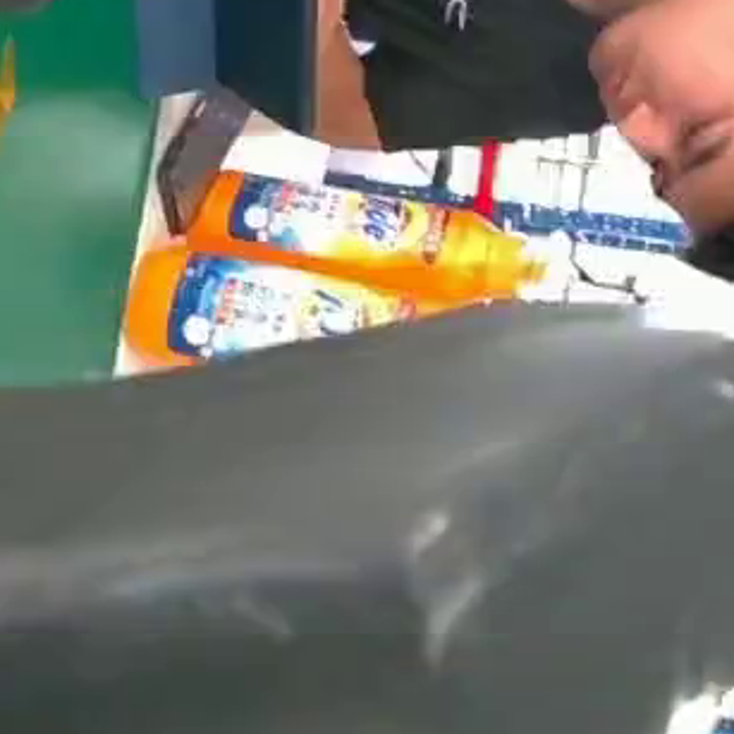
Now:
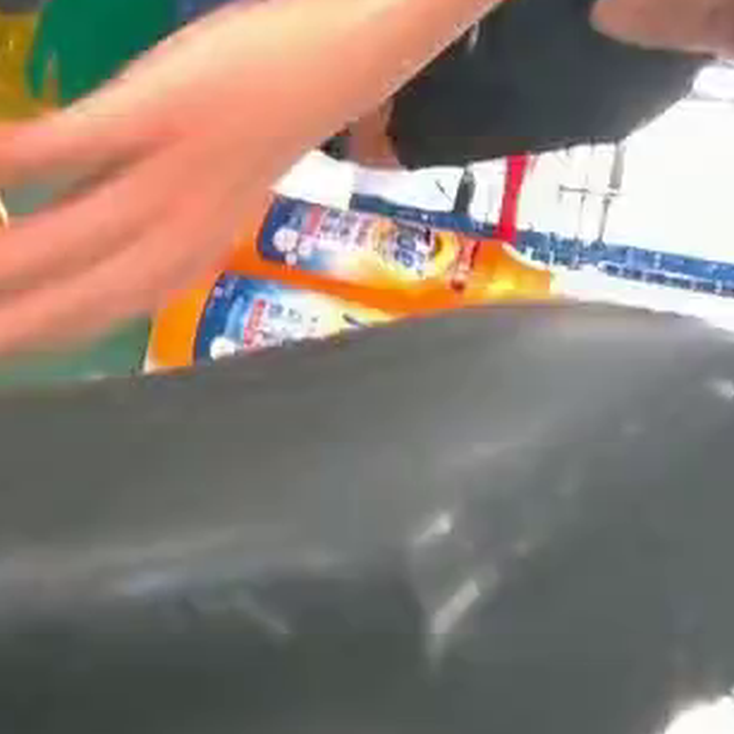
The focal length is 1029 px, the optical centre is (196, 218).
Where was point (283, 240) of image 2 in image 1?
[254, 218]
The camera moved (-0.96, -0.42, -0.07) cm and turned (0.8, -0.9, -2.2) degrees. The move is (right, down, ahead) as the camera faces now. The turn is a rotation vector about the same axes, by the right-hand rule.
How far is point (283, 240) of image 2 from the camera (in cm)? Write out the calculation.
Same point in image 1: (254, 218)
Lens distortion: small
Corrected for the turn = (254, 218) rotated by (-0.8, 0.9, 2.2) degrees = (270, 235)
Shift in x = 270 - 283 = -13 px
Pixels from centre = 270 - 196 = 74 px
Depth = (focal length × move right - pixels from centre × move ahead) / shift = (1029 × (-0.96) - 74 × (-0.07)) / (-13) = (-987.84 - (-5.18)) / (-13) = -982.66 / (-13) = 75.6 cm
